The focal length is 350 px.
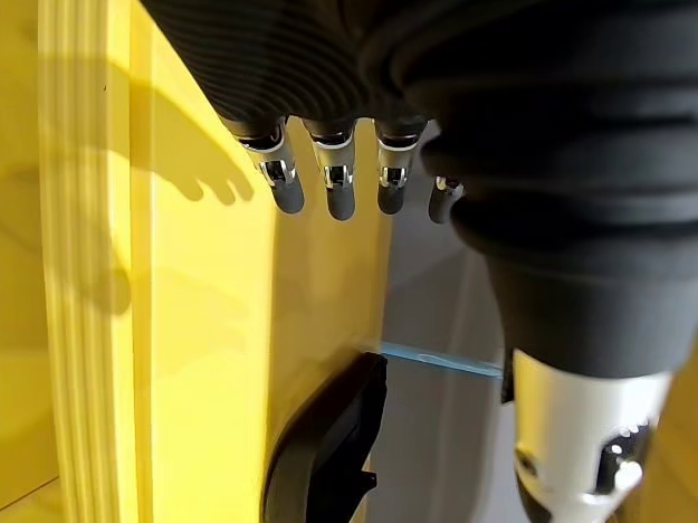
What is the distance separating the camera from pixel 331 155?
0.153 m

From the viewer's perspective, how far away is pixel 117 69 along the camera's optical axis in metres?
0.130

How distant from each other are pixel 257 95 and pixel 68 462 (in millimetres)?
184

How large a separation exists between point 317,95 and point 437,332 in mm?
715

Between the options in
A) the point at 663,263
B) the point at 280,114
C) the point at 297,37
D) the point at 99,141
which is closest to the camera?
the point at 663,263

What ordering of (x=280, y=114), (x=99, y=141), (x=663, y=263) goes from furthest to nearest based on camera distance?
1. (x=99, y=141)
2. (x=280, y=114)
3. (x=663, y=263)

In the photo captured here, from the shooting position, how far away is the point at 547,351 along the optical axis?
60 mm

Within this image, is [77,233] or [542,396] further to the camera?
[77,233]

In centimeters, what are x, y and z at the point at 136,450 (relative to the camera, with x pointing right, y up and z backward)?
(-9.8, -8.8, -15.9)

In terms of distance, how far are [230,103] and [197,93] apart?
0.081m

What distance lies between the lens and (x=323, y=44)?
0.070 metres

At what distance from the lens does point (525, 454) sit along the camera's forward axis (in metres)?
0.069

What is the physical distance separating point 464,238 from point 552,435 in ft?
0.134

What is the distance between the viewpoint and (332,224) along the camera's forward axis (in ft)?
1.154

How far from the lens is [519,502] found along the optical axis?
28.40 inches

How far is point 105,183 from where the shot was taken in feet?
0.441

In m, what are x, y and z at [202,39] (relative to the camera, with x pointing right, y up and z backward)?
(-0.030, 0.045, -0.075)

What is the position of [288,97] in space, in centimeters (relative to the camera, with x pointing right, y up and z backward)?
(-1.5, 4.1, -9.2)

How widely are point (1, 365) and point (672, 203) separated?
505mm

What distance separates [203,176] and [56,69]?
0.204 ft

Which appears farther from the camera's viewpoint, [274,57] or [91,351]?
[91,351]

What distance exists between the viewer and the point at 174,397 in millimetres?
175
